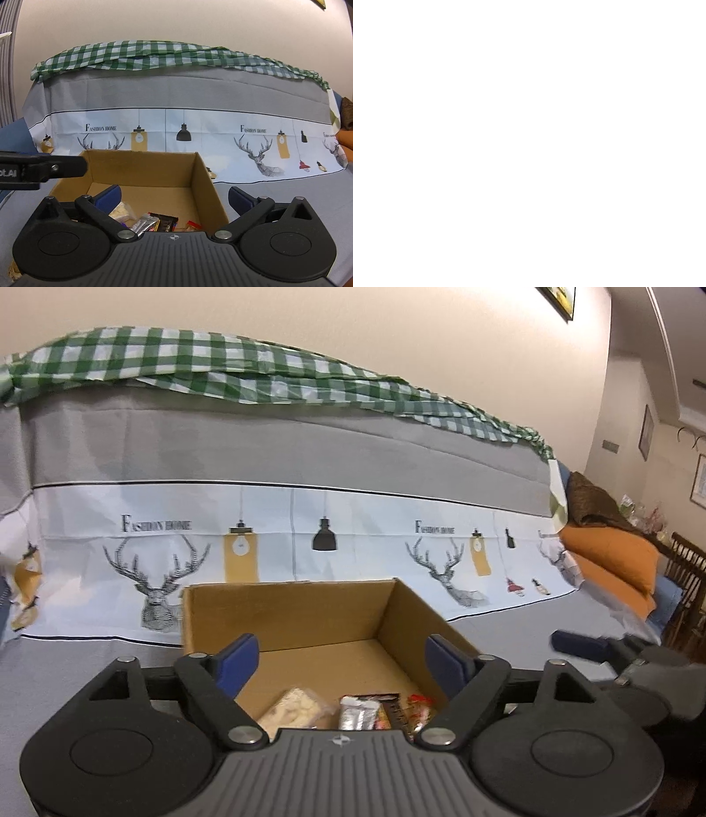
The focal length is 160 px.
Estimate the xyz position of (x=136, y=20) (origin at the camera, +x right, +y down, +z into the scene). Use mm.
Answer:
(-180, -594, 583)

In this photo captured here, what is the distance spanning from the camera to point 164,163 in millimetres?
385

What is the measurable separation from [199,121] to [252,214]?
562 mm

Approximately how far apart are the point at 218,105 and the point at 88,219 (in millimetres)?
620

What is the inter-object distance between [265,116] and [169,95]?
424 millimetres

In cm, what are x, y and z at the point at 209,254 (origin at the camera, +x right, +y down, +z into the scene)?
(1.2, 3.6, 4.6)

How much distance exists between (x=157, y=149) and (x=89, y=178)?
27.7 cm

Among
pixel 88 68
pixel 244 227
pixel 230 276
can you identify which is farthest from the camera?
pixel 88 68

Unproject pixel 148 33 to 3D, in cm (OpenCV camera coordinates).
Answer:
(-12.2, -52.5, 61.5)

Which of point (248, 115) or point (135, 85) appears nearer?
point (135, 85)

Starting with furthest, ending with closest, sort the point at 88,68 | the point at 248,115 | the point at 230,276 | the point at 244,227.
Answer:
the point at 248,115 → the point at 88,68 → the point at 244,227 → the point at 230,276

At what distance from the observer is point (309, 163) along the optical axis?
0.584m

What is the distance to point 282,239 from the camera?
46 millimetres

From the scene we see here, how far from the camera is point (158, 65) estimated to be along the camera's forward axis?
21.74 inches

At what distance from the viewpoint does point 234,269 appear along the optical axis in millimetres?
38

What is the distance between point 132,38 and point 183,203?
2.323ft

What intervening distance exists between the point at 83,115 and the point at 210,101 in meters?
0.501

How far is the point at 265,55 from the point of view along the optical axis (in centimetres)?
68.7

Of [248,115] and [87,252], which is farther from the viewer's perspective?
[248,115]

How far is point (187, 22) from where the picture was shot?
611 millimetres

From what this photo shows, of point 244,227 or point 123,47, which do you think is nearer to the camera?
point 244,227

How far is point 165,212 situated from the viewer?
1.110ft

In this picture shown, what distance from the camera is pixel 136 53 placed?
53.6 centimetres
